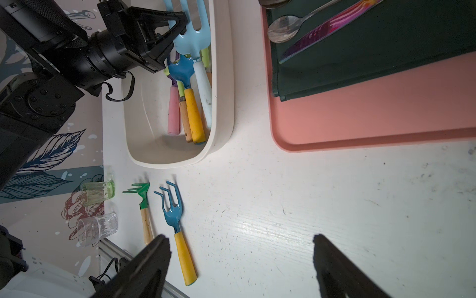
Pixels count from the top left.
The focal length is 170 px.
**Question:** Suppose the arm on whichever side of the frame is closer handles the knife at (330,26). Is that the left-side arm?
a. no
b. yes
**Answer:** a

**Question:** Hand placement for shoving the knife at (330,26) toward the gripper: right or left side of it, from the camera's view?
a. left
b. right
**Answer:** b

